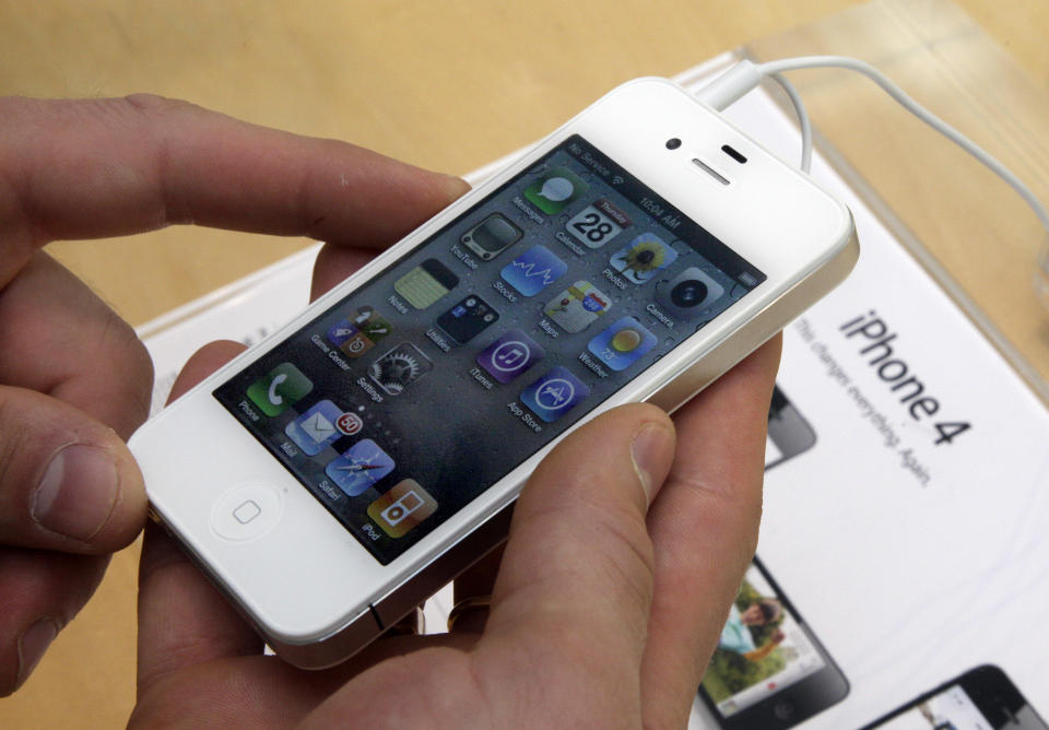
Could you work out the distance between the spot at pixel x=217, y=49 and the white iphone at pixel x=481, y=363, in cm?
Answer:
14.2
Could you work out the distance between the spot at pixel x=469, y=24 and the spot at pixel x=27, y=373, in cm?
Answer:
13.4
hey which is further back, the spot at pixel x=469, y=24 or the white iphone at pixel x=481, y=363
Answer:
spot at pixel x=469, y=24
Tell me how much more distant the spot at pixel x=217, y=49 is than the spot at pixel x=121, y=525. (in cm)
Answer:
11.8
